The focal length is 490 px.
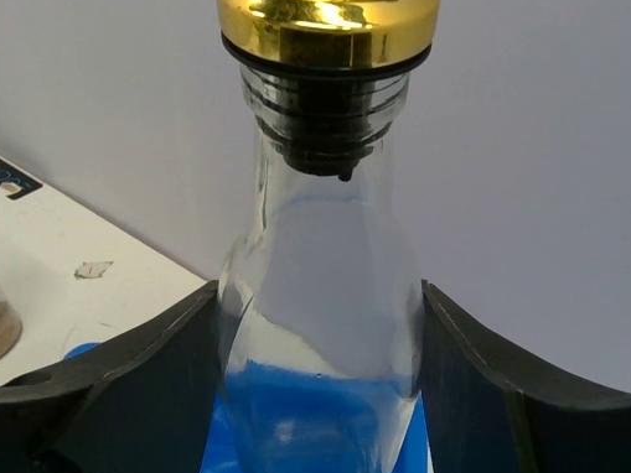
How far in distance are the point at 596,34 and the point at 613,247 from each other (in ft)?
0.294

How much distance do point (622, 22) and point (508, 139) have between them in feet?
0.198

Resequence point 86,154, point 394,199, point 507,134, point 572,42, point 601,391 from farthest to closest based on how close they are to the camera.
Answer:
point 86,154
point 394,199
point 507,134
point 572,42
point 601,391

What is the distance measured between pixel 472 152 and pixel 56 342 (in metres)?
0.341

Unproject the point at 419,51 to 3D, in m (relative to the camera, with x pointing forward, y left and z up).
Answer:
(0.077, -0.017, 0.030)

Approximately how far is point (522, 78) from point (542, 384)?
0.509 feet

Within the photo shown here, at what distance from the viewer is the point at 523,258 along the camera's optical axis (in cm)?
23.4

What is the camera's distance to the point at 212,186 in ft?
1.202

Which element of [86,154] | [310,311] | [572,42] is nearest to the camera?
[310,311]

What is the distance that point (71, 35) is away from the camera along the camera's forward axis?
375 millimetres

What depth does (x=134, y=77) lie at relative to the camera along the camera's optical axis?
13.96 inches

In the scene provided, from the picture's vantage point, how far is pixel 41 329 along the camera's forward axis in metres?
0.394

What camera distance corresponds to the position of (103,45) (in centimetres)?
35.7

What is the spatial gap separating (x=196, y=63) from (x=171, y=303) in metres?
0.204

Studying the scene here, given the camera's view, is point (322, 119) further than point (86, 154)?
No

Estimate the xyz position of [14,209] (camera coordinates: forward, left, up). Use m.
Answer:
(0.513, 0.309, 0.027)

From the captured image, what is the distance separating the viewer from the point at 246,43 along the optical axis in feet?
0.248

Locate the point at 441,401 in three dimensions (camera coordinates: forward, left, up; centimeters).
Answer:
(10.9, -2.9, -3.8)

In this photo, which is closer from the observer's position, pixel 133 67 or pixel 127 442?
pixel 127 442

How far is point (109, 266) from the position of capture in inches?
17.74

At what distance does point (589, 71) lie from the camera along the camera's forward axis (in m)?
0.176

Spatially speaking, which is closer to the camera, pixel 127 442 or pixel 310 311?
pixel 127 442

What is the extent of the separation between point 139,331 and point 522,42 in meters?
0.173
